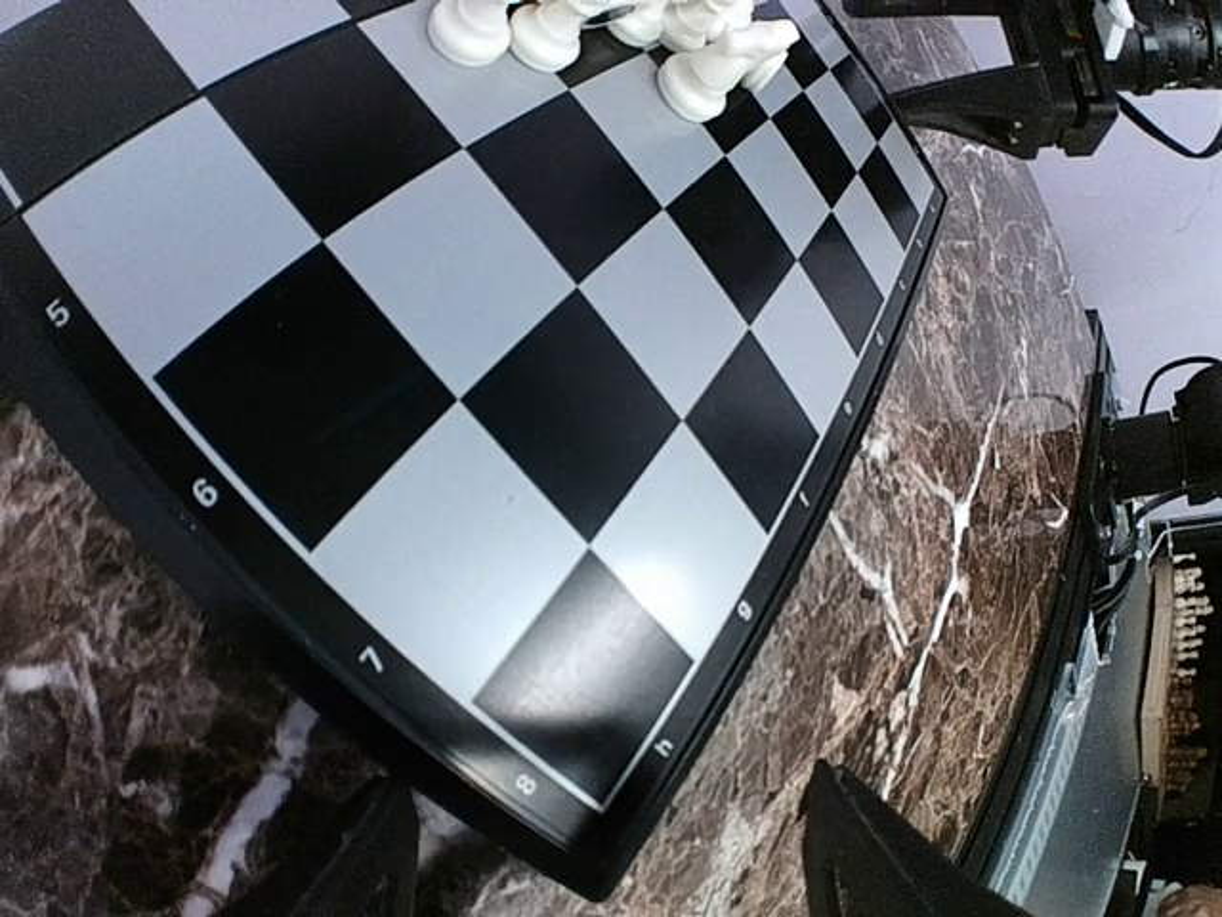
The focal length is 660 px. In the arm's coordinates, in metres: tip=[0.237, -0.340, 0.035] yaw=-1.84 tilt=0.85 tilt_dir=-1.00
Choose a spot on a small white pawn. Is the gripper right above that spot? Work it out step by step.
Small white pawn: at (545, 42)
Going straight down, the gripper lands at: (551, 783)
Gap right in the picture ≈ -0.003 m
Gap up in the picture ≈ 0.153 m
Picture right, in the arm's axes = (cos(yaw), sin(yaw)) = (cos(-1.84), sin(-1.84)) = (-0.266, -0.964)
Picture up, in the arm's axes = (-sin(yaw), cos(yaw)) = (0.964, -0.266)
Move = gap right * picture right + gap up * picture up = -0.003 * (-0.266, -0.964) + 0.153 * (0.964, -0.266) = (0.148, -0.038) m
New position = tip + move = (0.237, -0.340) + (0.148, -0.038) = (0.385, -0.378) m
Distance to move = sqrt(0.148^2 + (-0.038)^2) = 0.153 m
Lined up (within 0.02 m)? 0.153 >= 0.02, so no
